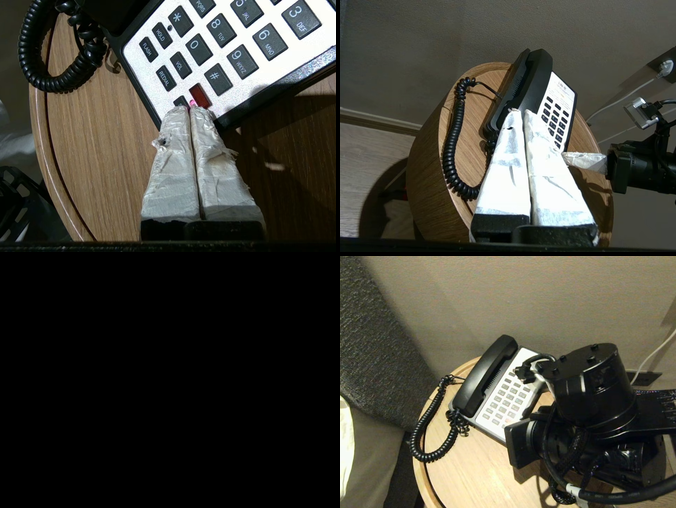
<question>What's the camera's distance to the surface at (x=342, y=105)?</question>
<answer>0.714 meters</answer>
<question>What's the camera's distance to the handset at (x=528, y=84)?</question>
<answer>0.398 meters</answer>
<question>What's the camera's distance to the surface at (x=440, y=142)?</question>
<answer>0.300 meters</answer>
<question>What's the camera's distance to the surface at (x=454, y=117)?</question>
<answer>0.327 meters</answer>
